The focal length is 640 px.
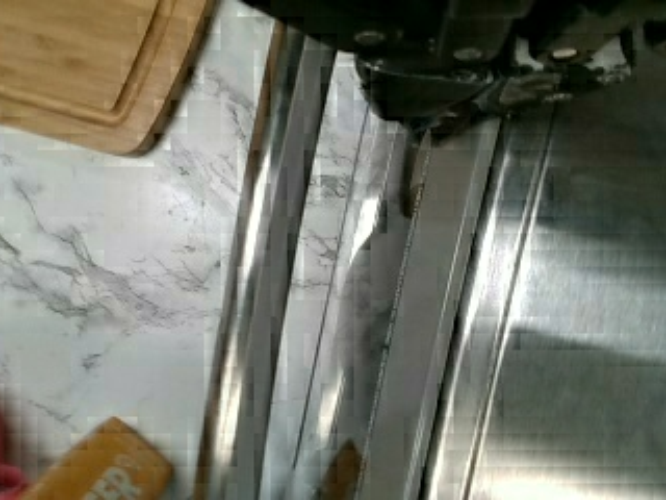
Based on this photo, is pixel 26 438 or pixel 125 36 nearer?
pixel 125 36

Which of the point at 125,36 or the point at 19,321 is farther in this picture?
the point at 19,321

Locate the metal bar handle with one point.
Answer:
(261, 271)

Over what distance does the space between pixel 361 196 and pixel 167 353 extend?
0.152 metres

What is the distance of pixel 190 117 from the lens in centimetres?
38.0

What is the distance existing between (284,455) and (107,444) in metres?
0.103

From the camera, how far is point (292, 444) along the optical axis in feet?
1.288

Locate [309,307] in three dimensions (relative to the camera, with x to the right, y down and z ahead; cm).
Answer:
(-1.4, 3.5, 38.8)

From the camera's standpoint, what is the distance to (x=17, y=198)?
0.386m

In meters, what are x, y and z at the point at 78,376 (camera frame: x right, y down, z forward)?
(-0.157, 0.078, 0.395)

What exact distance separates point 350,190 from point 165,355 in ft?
0.496

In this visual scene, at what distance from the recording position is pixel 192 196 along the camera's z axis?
385 mm

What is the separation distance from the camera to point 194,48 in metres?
0.368

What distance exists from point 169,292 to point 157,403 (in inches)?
2.72

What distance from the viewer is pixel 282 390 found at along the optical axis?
393 millimetres

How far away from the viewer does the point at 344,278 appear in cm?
38.1

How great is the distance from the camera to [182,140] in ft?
1.251
